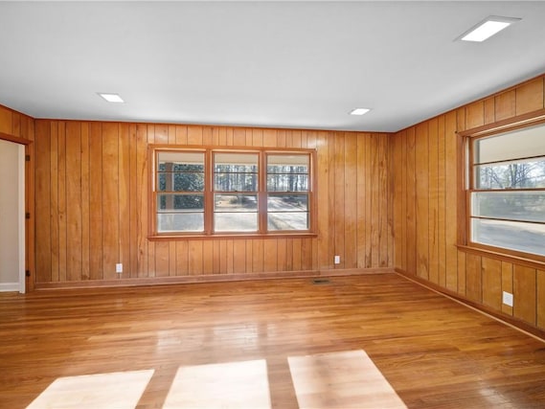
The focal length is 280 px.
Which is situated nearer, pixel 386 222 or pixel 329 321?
pixel 329 321

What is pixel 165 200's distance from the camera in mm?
4212

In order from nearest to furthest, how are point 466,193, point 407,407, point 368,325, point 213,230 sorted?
point 407,407, point 368,325, point 466,193, point 213,230

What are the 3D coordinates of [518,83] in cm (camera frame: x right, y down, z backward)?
(239, -118, -282)

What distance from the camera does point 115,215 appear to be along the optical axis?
400 centimetres

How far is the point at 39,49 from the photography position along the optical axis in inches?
78.2

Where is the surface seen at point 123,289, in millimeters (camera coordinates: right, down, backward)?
(-2141, 1219, -3854)

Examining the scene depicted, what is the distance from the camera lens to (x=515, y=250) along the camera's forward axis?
2.99 m

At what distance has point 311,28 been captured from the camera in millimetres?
1834

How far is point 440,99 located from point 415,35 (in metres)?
1.58

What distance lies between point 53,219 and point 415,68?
15.8 feet

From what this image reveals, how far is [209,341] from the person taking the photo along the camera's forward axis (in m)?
2.49

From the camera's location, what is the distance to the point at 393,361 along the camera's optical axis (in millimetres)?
2250

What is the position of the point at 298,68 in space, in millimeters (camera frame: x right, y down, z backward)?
(217, -1173, -2405)

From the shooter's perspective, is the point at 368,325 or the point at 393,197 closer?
the point at 368,325

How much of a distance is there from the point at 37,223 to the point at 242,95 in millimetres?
3458

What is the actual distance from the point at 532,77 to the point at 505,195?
3.85 ft

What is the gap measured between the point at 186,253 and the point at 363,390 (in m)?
3.06

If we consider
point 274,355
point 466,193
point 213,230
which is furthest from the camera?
point 213,230

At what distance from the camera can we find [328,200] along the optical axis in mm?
4640

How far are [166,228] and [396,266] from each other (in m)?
3.87

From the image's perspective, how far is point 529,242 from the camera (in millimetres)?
2872

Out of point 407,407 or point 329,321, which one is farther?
point 329,321
